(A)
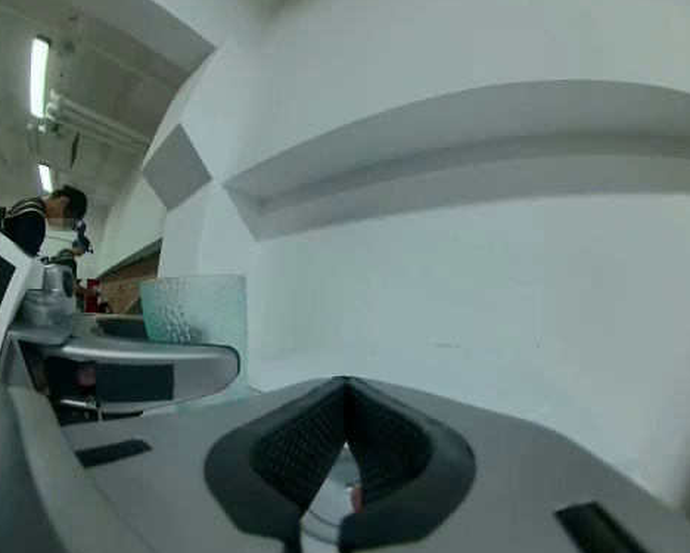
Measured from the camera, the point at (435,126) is 15 in away.
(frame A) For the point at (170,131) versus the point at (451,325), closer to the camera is the point at (451,325).
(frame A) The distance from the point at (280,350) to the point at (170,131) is 29 in.
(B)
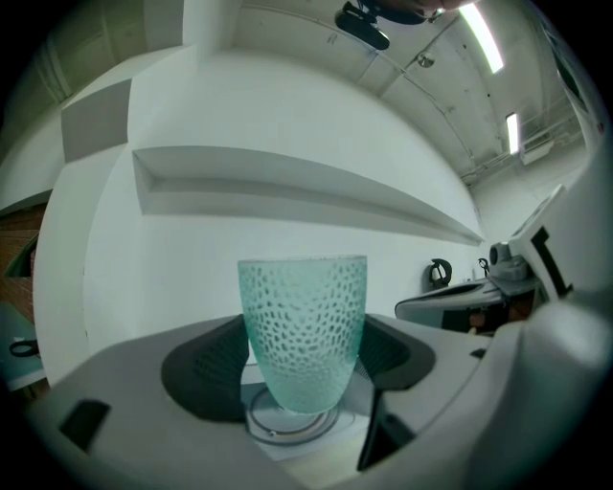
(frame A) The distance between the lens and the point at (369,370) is 19 in.
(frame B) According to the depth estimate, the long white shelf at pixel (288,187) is 22 in from the camera.
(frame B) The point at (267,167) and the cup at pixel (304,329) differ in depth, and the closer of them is the cup at pixel (304,329).
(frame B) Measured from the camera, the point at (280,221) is 20 in away.
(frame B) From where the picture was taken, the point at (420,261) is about 32 in away.
